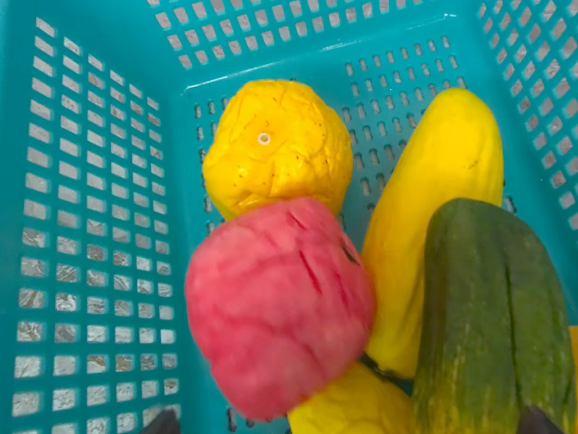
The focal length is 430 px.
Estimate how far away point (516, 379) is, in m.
0.14
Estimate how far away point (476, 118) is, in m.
0.21
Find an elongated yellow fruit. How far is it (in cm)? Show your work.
Pixel: (450, 165)
Opposite edges: (368, 343), (486, 106)
Size in the image = sqrt((486 - 368)^2 + (343 - 106)^2) = 265 px
Actual size: about 12.0 cm
Distance = focal length * actual size / size in the image = 430 * 12.0 / 265 = 19.5 cm
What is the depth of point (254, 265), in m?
0.15
